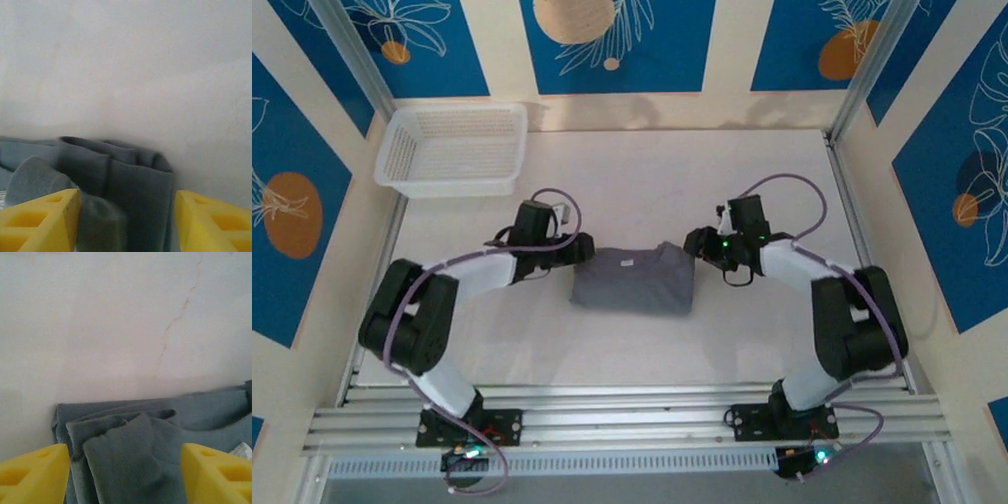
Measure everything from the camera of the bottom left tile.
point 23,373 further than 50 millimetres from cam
yes
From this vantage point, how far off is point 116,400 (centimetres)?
15.1 centimetres
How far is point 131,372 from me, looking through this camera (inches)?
6.4 inches
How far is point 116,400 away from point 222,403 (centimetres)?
9.2 centimetres
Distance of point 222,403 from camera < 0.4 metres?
yes
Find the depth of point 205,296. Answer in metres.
0.226 metres
